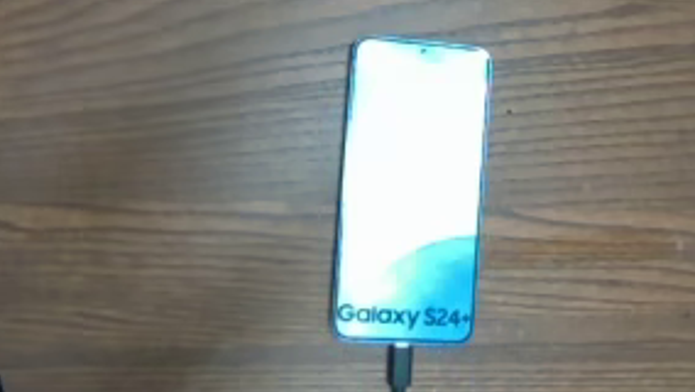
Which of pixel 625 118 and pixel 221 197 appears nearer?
pixel 221 197

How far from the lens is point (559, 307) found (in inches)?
17.24

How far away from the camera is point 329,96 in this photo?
41.9 cm

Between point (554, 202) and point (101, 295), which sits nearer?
point (101, 295)

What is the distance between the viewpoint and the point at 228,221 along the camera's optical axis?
0.41 meters

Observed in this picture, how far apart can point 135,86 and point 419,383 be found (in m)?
0.21

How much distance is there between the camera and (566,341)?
0.44 metres

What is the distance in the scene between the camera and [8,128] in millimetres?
398

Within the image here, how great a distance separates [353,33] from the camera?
1.380 ft

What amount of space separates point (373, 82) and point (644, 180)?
166mm

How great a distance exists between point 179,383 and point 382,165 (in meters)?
0.15

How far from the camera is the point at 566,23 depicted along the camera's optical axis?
0.44 meters

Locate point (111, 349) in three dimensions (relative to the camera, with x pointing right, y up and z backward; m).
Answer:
(-0.115, -0.074, -0.407)

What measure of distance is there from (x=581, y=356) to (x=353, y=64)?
0.20 m

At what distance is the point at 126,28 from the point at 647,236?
0.30 m

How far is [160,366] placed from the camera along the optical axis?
410 mm

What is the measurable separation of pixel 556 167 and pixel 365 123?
0.11 meters

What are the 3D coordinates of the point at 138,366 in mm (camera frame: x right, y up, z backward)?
(-103, -83, -409)

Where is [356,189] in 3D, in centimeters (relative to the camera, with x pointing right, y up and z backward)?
(0.5, 0.4, -41.5)

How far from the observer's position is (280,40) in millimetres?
415

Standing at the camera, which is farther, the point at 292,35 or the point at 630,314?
the point at 630,314
